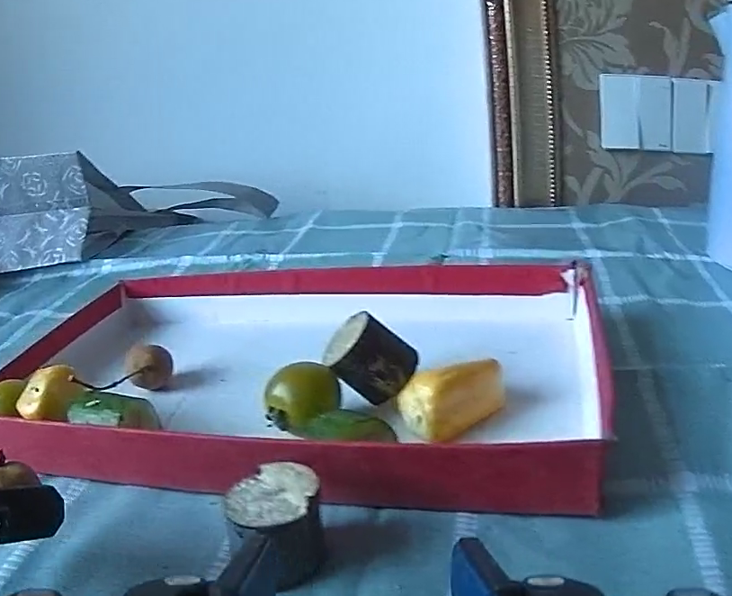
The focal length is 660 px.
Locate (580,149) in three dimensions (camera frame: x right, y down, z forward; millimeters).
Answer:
(248, -177, 746)

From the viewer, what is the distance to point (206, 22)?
813 millimetres

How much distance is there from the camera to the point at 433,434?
287 millimetres

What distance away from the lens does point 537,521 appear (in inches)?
9.33

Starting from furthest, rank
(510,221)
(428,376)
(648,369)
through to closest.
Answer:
(510,221), (648,369), (428,376)

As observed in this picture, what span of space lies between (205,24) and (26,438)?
2.239ft

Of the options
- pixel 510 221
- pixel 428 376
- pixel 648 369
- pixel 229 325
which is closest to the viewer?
pixel 428 376

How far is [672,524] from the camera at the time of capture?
8.91 inches

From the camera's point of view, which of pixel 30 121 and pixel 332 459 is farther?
pixel 30 121

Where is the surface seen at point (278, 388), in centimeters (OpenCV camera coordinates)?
(-3.9, 4.0, 29.9)

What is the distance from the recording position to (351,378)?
312 mm

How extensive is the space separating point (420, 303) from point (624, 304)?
5.57 inches

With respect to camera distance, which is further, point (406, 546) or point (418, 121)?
point (418, 121)

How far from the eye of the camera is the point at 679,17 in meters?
0.675

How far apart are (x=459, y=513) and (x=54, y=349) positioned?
0.270m

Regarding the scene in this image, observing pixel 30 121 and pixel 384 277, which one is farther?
pixel 30 121

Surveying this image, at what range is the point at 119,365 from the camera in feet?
1.312

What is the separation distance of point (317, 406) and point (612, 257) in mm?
325

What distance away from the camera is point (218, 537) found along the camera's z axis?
24.6cm

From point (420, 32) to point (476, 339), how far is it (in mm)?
509

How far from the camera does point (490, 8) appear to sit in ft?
2.292

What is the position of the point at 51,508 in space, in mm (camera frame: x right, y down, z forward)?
(-107, 68, 202)

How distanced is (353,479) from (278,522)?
1.73 inches
